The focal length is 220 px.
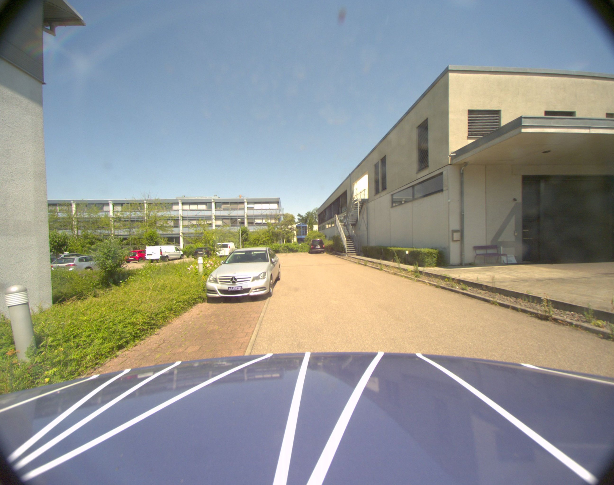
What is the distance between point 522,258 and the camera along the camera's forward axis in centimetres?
1033

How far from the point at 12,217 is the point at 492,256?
16.7 metres

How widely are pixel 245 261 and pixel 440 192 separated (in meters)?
9.77

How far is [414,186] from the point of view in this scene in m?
12.7

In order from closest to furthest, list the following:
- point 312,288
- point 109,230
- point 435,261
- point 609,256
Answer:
point 312,288 < point 435,261 < point 609,256 < point 109,230

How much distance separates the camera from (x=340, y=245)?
21633mm

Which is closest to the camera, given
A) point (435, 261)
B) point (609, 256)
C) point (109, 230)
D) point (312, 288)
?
point (312, 288)

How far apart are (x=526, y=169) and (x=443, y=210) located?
14.1 ft

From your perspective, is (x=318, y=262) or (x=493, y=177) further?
(x=318, y=262)

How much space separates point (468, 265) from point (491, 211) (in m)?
2.74

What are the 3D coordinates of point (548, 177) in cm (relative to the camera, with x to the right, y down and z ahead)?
(1150, -321, 1030)

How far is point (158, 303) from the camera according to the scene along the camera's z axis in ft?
14.9

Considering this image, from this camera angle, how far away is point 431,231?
36.9ft

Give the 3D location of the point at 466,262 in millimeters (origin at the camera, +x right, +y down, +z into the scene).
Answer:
(7399, 837, 10071)

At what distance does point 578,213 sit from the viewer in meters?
10.9

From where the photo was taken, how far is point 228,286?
18.4 ft

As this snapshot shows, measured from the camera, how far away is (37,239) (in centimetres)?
598

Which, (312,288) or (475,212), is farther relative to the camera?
(475,212)

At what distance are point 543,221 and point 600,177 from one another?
135 inches

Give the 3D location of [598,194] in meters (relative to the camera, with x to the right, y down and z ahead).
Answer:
(14.82, -2.59, 11.00)

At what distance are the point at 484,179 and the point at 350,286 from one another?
27.2 ft

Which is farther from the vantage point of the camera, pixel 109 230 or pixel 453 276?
pixel 109 230

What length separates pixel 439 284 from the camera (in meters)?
7.19
